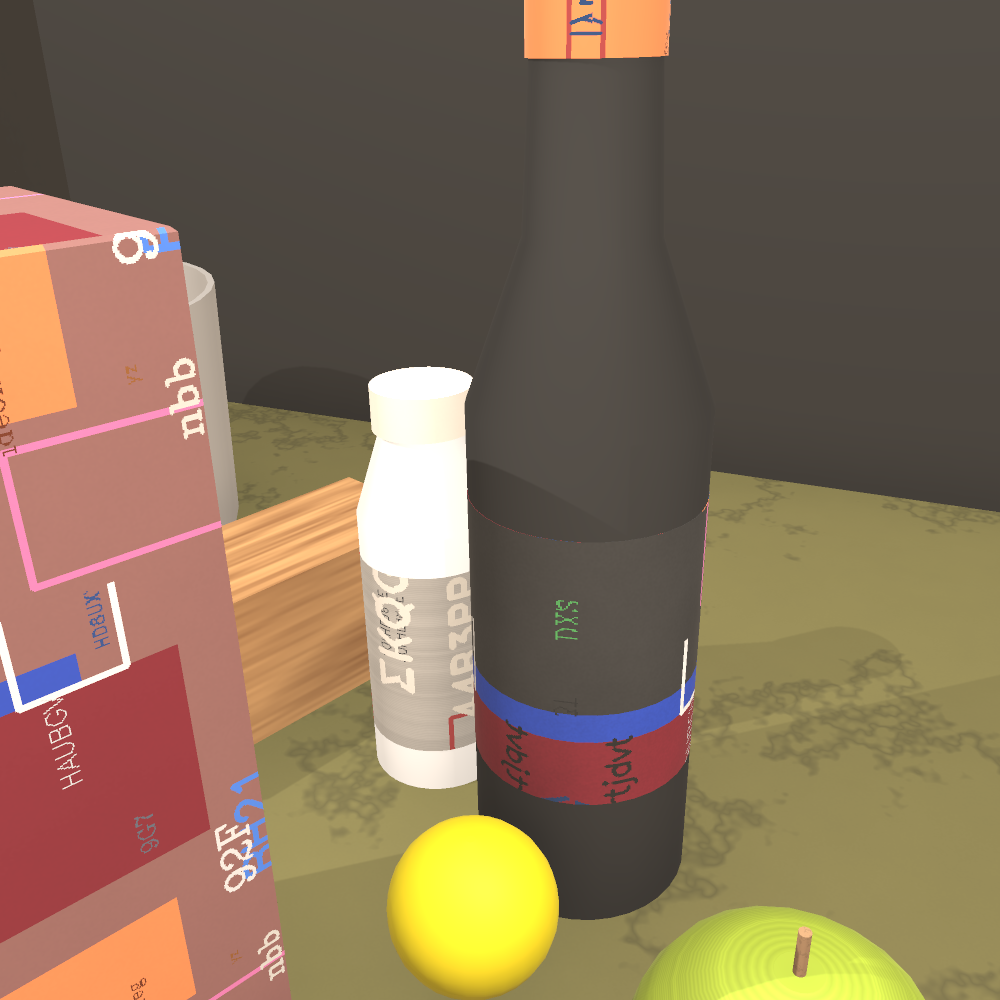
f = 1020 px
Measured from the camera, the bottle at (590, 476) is 0.221 metres away.
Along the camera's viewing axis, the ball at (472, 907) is 0.234 metres out.
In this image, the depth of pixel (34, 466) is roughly 0.151 metres.
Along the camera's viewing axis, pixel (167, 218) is 0.632 metres out.
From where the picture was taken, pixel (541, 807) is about 0.263 metres away.
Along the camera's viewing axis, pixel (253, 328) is 0.639 metres out.
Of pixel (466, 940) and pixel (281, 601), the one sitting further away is pixel (281, 601).
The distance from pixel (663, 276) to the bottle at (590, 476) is 0.046 metres.
